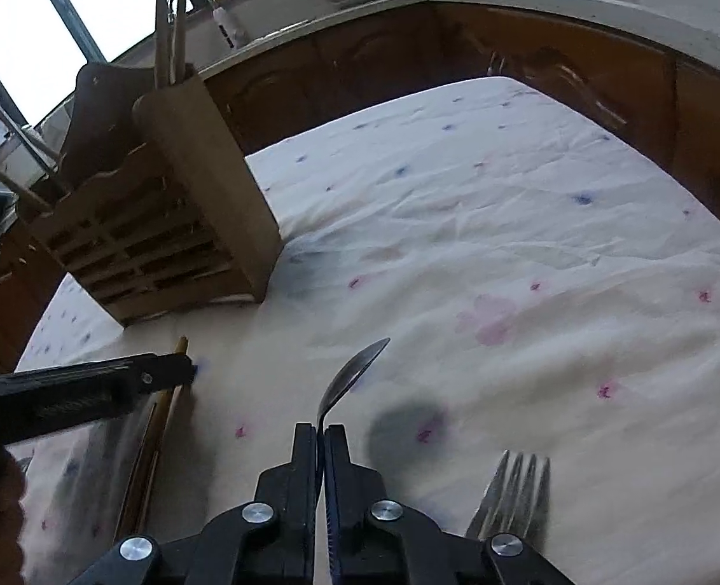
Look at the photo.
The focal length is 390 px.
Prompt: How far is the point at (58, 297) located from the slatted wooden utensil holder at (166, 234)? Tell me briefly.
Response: Looks like 0.336 m.

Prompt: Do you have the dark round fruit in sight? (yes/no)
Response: No.

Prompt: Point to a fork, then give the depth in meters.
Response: (516, 489), 0.114 m

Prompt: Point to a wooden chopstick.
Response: (154, 449)

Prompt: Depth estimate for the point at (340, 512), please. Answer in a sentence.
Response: I'd estimate 0.073 m.

